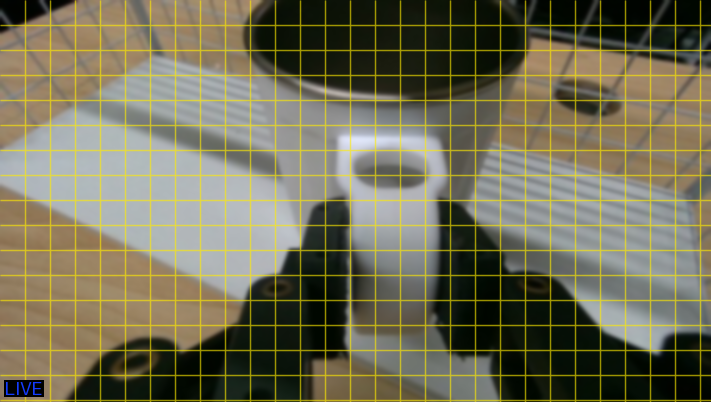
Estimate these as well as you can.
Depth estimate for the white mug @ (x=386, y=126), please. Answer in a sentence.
It's 80 mm away.

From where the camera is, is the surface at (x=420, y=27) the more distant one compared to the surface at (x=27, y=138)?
no

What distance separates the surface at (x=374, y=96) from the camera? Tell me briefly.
Approximately 75 mm.

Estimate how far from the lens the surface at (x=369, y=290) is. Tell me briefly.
Estimated at 75 mm.

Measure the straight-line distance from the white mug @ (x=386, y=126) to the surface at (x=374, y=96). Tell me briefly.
roughly 8 mm

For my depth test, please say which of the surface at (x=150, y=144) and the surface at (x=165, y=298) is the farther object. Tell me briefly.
The surface at (x=150, y=144).

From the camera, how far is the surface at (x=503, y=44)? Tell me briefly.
Around 104 mm.

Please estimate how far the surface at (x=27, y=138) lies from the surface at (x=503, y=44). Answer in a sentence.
That's roughly 292 mm.

